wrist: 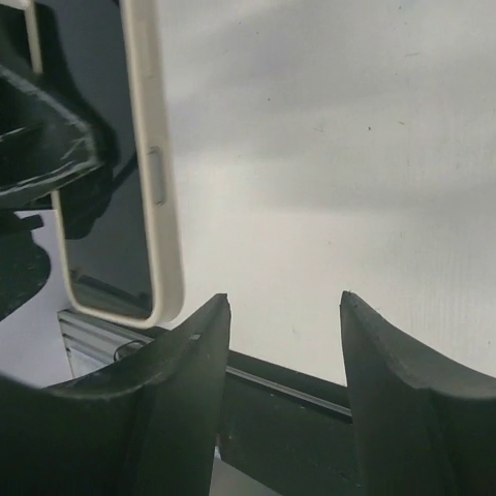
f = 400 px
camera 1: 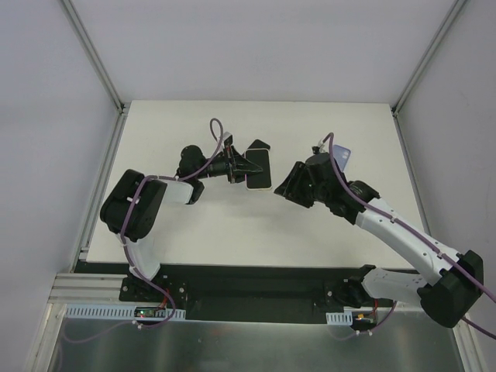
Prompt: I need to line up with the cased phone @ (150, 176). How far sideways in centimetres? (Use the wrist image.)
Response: 4.3 left

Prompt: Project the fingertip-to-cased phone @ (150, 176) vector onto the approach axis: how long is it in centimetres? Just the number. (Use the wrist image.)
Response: 2.1

